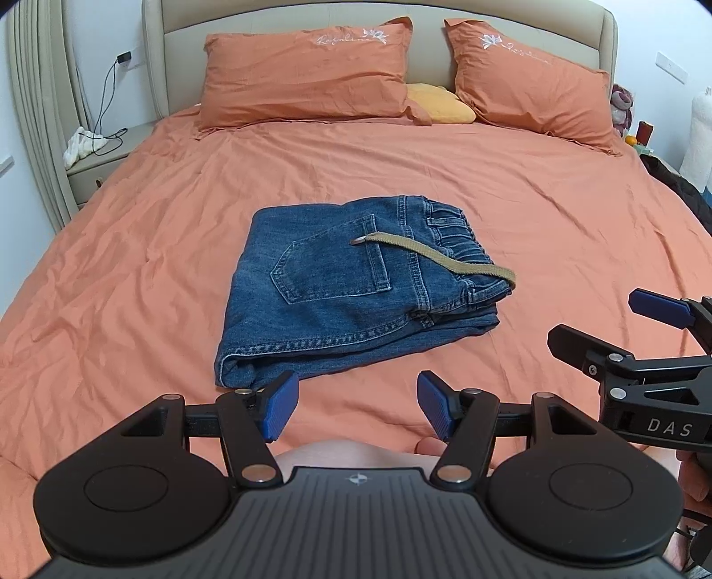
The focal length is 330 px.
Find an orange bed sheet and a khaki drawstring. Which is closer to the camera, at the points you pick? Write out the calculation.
Orange bed sheet: pixel (156, 250), depth ≈ 47.6 cm
Khaki drawstring: pixel (441, 258), depth ≈ 38.0 cm
Comparison: 38.0 < 47.6
Closer: khaki drawstring
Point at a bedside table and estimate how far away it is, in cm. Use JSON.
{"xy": [96, 163], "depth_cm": 98.2}
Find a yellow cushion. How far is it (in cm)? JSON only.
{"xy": [441, 105], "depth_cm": 88.5}
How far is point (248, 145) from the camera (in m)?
0.775
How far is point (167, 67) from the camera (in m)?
0.937
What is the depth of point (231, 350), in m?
0.296
